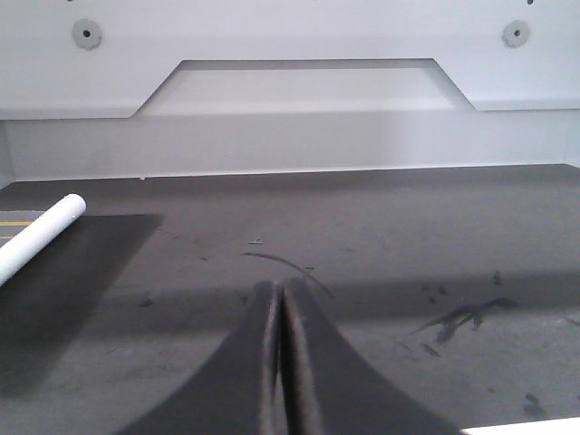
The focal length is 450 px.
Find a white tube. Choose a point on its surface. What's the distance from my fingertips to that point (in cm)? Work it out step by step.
Where the fingertips would meet: pixel (280, 307), depth ~ 12.0 cm
White tube: pixel (29, 242), depth ~ 56.3 cm
Forward = object depth - fingertip depth = 56.3 - 12.0 = 44.3 cm
Right of the fingertips ~ -31.2 cm
Down from the fingertips ~ 2.8 cm
Total distance = sqrt(forward**2 + right**2 + down**2) = sqrt(44.3**2 + (-31.2)**2 + 2.8**2) = 54.3 cm
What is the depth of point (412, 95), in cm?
97.0
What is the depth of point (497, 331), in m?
0.426
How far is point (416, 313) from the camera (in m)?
0.457
